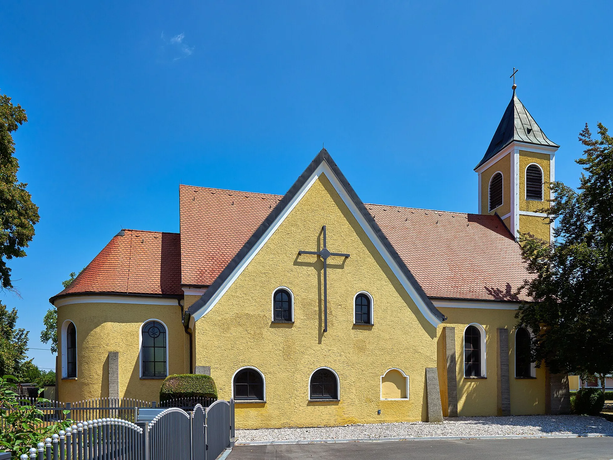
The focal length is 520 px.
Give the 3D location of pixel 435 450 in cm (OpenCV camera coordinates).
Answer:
(355, 605, 1419)

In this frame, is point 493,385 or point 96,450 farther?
point 493,385

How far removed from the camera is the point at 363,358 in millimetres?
19627

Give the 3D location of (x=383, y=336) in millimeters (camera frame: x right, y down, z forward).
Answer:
(2987, 4107, 20003)

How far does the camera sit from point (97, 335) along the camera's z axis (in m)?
20.4

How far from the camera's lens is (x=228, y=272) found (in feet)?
61.0

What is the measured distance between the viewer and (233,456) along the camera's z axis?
13.0 m

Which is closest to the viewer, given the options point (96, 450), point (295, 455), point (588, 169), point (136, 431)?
point (96, 450)

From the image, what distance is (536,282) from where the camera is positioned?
75.3 ft

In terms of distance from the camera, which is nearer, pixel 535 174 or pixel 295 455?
pixel 295 455

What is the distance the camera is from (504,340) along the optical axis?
78.7 ft

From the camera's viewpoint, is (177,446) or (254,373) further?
(254,373)

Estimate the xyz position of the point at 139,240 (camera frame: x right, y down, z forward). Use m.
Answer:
(-7.70, 0.49, 23.81)

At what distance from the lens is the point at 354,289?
20.0 meters

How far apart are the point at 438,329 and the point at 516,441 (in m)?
7.42

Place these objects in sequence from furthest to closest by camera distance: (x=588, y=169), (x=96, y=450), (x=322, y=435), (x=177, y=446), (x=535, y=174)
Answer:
(x=535, y=174) → (x=588, y=169) → (x=322, y=435) → (x=177, y=446) → (x=96, y=450)

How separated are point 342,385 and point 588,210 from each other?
1247cm

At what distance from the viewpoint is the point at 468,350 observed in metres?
23.9

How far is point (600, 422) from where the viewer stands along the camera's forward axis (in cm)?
2118

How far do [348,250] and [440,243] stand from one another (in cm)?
844

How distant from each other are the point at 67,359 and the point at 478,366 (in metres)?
18.1

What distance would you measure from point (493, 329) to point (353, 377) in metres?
8.48

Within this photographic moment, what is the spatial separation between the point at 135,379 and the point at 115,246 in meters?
6.02
